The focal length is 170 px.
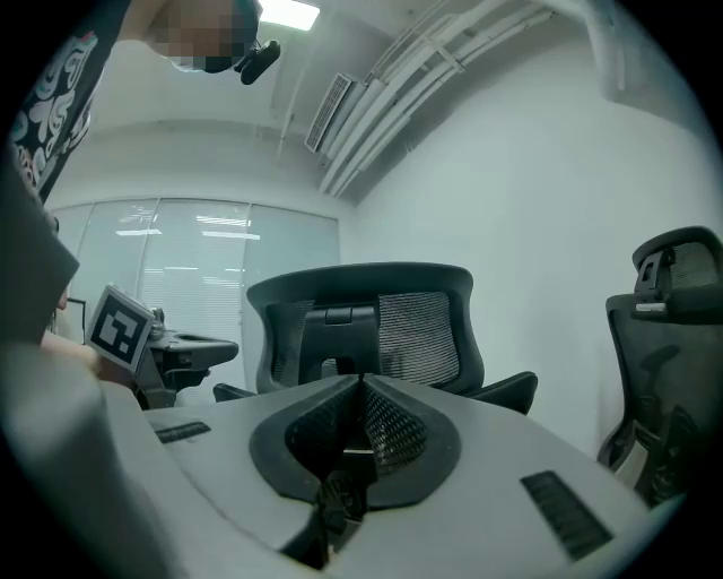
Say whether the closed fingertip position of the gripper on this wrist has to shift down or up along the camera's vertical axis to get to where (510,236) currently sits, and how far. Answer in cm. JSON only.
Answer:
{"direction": "up", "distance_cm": 34.6}

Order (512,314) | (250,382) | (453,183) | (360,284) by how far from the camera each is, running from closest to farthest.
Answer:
(360,284) → (512,314) → (453,183) → (250,382)

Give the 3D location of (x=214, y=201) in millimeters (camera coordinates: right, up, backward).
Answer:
(-1572, 916, -1359)

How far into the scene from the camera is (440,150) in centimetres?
114.5

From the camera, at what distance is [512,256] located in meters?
0.77

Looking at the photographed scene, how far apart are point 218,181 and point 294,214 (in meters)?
0.98

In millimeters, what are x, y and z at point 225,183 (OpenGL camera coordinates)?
(-1530, 1168, -1427)

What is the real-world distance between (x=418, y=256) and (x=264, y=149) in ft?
7.70

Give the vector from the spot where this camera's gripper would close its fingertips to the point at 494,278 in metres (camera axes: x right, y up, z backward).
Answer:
(0.790, 0.108, -0.758)

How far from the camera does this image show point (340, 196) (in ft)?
7.27

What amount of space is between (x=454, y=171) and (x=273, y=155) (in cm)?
215.0

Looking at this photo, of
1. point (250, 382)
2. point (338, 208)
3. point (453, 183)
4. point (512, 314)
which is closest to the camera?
point (512, 314)

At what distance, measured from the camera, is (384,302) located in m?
0.15

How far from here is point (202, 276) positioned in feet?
4.11

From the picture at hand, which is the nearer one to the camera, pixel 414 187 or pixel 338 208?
pixel 414 187

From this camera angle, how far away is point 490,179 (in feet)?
2.74

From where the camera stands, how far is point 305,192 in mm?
1948

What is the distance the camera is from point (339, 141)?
1441 mm

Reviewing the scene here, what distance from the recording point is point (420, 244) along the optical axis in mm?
1355

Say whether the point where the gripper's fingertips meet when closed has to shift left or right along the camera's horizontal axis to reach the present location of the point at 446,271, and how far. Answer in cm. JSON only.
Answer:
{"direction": "right", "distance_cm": 8.3}

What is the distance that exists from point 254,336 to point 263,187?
5.446 feet

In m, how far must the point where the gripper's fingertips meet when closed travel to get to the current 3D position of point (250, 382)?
1.79

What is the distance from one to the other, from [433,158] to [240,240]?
6.491 feet

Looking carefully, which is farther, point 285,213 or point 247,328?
point 285,213

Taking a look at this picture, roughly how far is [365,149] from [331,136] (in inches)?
15.20

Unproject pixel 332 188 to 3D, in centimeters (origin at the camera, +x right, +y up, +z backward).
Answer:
(-38.7, 131.2, -204.1)

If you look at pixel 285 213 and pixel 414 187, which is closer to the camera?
pixel 414 187
